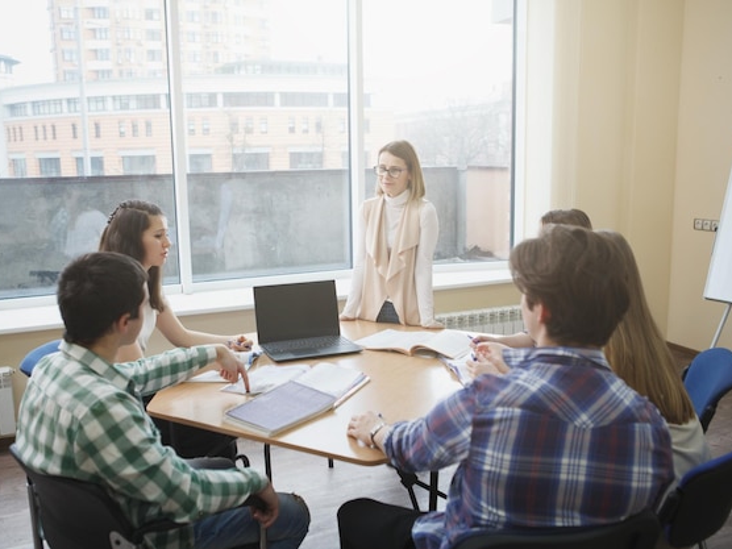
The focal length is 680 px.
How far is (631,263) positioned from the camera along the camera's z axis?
5.59 ft

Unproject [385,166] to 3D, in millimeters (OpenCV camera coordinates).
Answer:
(92, -524, 3280)

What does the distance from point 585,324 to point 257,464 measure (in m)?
2.46

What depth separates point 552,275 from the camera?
4.43ft

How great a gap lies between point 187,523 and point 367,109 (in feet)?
11.8

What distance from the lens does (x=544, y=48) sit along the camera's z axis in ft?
15.7

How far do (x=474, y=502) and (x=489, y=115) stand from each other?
4.11m

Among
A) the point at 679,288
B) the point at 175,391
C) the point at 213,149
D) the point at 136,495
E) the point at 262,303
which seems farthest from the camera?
the point at 679,288

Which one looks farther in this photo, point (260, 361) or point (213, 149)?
point (213, 149)

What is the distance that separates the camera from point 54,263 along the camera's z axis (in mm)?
4023

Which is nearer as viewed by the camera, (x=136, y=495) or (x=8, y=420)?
(x=136, y=495)

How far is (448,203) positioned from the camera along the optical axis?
16.6 feet

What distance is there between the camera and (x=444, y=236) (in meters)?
5.09

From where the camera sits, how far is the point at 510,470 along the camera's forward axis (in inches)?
51.0

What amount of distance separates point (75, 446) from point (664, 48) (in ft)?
16.4

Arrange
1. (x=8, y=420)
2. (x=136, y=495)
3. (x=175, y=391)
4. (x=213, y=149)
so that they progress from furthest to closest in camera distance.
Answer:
(x=213, y=149) → (x=8, y=420) → (x=175, y=391) → (x=136, y=495)

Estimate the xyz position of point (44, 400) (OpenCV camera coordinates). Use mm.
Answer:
(-710, 279, 1477)

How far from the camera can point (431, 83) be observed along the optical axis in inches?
191

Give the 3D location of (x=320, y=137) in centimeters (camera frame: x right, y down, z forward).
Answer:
(-31, -94, 461)

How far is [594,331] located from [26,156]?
3610 millimetres

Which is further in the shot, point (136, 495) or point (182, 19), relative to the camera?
point (182, 19)

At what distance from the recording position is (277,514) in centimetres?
175

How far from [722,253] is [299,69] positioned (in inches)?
115
